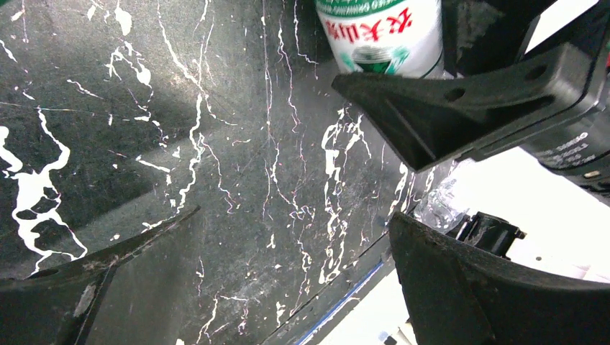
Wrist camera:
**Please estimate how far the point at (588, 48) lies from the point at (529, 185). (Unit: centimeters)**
Straight line: 70.9 centimeters.

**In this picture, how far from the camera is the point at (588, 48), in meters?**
Looks like 0.122 meters.

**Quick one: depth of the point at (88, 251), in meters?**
About 0.149 meters.

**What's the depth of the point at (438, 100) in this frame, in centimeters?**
Depth: 14.1 centimeters.

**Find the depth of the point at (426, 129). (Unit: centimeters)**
15.8 centimeters or so.

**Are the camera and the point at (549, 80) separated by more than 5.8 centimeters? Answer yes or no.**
yes

